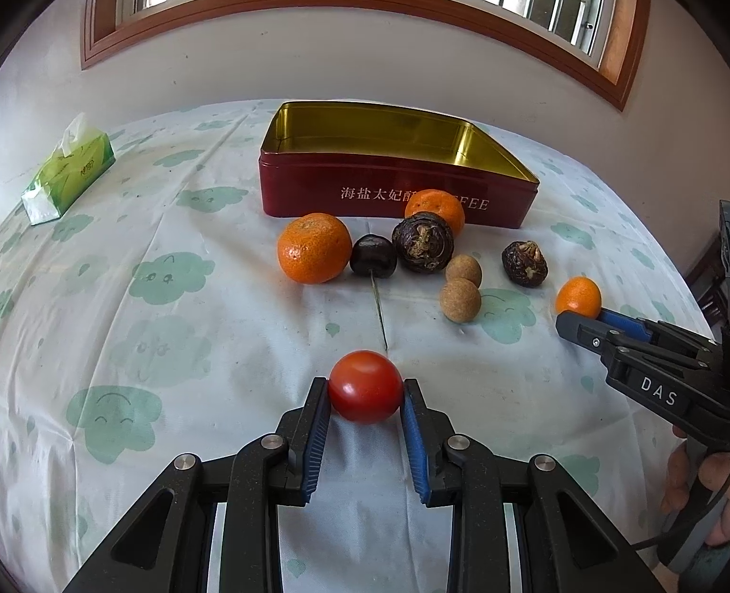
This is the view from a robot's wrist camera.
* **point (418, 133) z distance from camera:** 0.325 metres
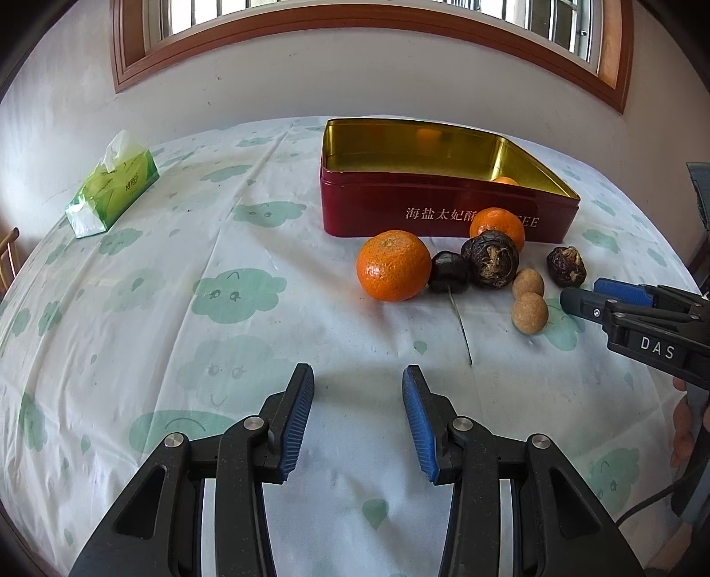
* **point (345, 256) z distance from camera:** 0.185 metres
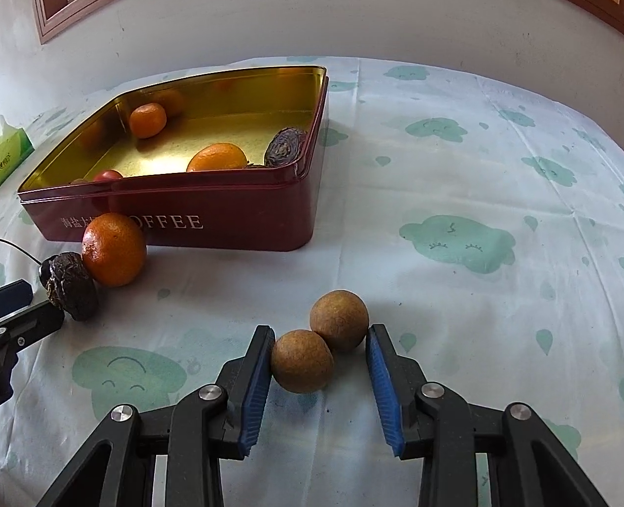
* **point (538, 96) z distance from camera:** 0.350 metres
